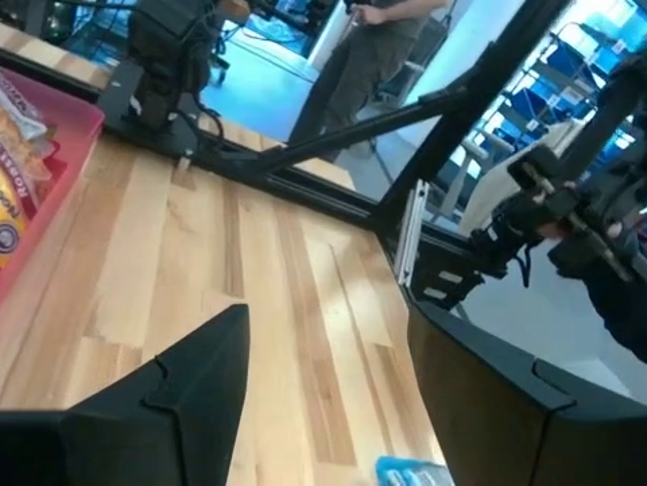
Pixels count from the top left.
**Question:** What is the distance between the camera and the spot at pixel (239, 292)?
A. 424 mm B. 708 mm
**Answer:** A

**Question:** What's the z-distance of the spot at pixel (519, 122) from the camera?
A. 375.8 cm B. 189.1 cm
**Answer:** A

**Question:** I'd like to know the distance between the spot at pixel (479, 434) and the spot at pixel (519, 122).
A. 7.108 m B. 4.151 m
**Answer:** B

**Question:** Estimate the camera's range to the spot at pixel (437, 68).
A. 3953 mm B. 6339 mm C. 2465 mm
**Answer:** A

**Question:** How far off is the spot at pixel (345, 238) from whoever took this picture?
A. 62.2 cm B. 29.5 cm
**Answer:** A

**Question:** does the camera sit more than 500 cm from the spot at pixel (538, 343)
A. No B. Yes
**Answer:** A

